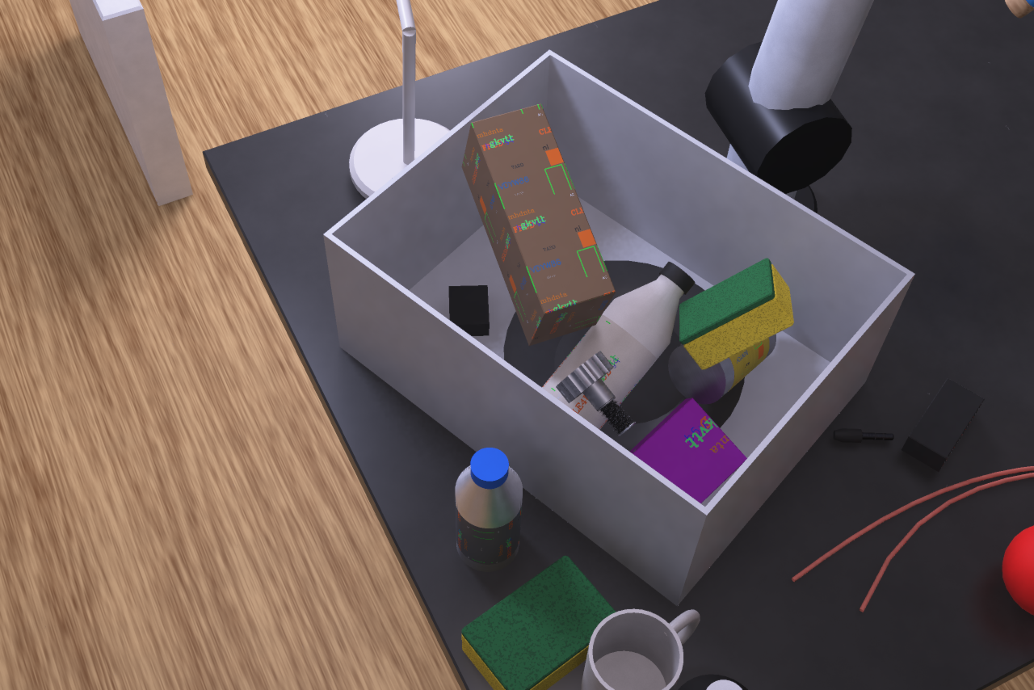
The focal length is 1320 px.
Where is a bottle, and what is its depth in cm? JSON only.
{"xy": [488, 511], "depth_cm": 104.4}
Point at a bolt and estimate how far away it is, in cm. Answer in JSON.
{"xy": [595, 390], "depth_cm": 108.6}
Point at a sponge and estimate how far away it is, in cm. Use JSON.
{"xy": [537, 629], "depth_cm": 105.9}
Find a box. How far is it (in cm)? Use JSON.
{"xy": [690, 451], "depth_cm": 113.8}
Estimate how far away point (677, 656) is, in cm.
101.4
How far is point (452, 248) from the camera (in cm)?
131.5
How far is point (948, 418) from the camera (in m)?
1.198
